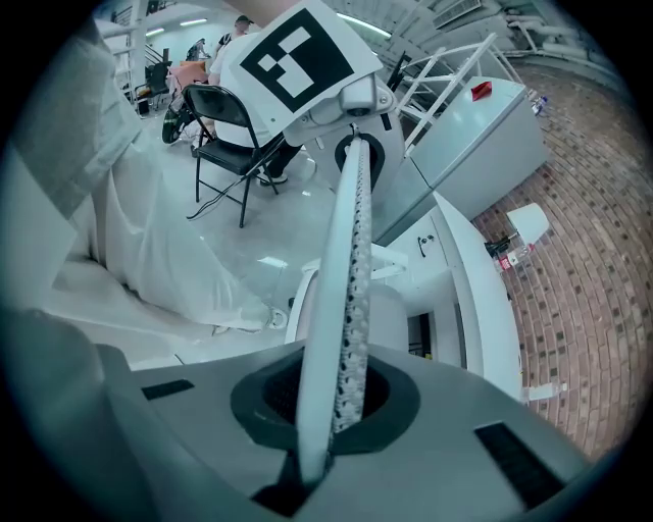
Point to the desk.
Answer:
(475, 297)

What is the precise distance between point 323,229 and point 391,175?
42.17 inches

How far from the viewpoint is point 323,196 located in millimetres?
1390

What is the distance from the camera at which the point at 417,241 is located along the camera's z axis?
0.669 metres

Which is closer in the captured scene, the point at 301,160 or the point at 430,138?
the point at 430,138

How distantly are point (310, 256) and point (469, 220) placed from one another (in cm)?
124.2

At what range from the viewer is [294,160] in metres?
1.498

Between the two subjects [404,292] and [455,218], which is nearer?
[455,218]

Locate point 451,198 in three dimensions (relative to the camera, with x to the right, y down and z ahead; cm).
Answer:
(79.2, -41.7, 80.3)

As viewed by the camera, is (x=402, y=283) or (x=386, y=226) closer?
(x=402, y=283)

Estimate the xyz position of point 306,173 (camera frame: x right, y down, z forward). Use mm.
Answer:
(-239, -922, 1460)

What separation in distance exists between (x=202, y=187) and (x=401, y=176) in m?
1.577

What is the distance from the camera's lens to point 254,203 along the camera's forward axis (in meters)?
1.048

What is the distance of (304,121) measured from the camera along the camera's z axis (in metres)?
0.104

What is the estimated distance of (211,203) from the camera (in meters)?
0.907

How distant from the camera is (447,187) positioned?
0.748 meters

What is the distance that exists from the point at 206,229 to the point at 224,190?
0.395 meters

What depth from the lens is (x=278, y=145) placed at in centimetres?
76.9
